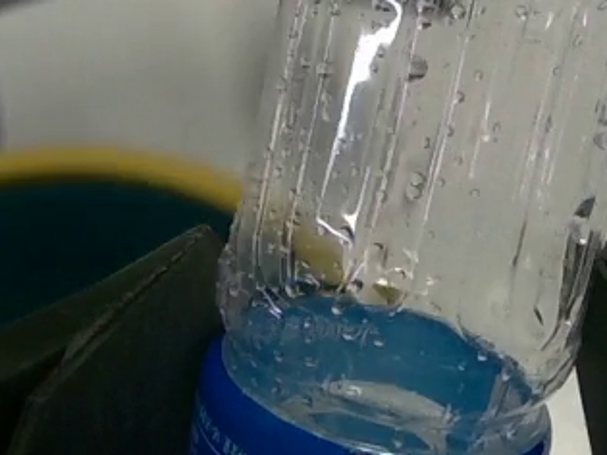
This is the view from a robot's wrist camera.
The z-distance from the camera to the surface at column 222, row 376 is 13 centimeters.
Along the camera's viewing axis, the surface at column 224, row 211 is 25 centimeters out.
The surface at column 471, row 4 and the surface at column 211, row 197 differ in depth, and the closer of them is the surface at column 471, row 4.
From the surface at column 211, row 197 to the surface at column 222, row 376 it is 13 centimeters.
